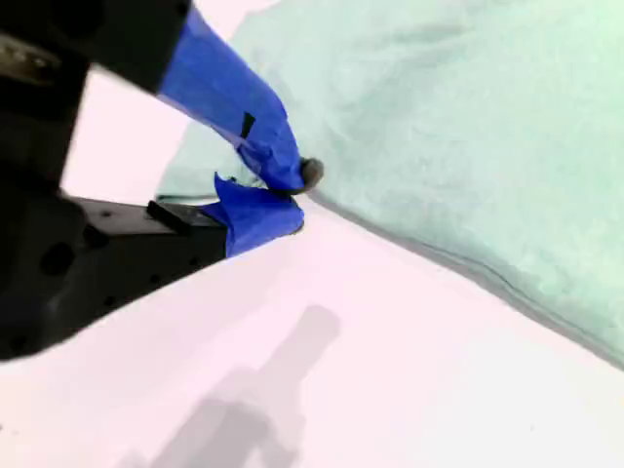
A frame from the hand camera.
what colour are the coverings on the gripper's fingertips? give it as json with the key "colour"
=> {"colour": "blue"}
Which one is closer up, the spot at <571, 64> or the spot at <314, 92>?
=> the spot at <571, 64>
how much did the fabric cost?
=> i can't tell what it cost from a photo.
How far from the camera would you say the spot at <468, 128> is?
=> 15.2 cm
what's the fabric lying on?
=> a pale, flat surface
